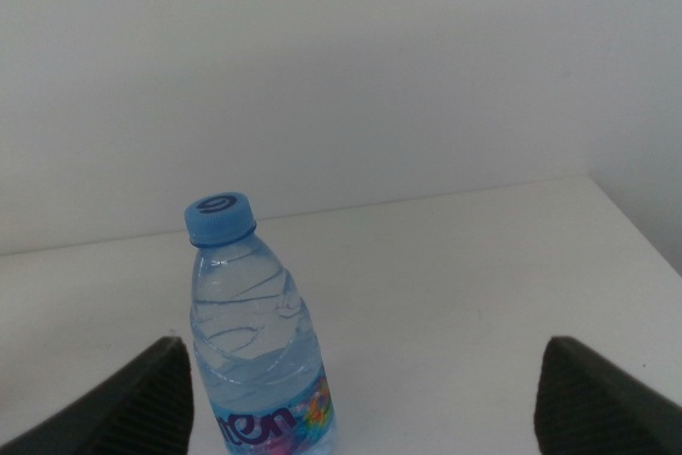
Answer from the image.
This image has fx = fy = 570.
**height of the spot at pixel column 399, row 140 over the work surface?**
2.8 inches

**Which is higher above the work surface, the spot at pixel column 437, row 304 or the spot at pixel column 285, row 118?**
the spot at pixel column 285, row 118

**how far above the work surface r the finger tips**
7.3 inches

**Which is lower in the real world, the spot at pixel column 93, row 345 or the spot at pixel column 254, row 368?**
the spot at pixel column 93, row 345

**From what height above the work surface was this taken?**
10.4 inches

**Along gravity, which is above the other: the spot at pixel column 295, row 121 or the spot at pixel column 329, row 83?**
the spot at pixel column 329, row 83

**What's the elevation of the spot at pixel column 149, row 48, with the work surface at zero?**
8.1 inches

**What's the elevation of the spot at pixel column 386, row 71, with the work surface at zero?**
5.9 inches

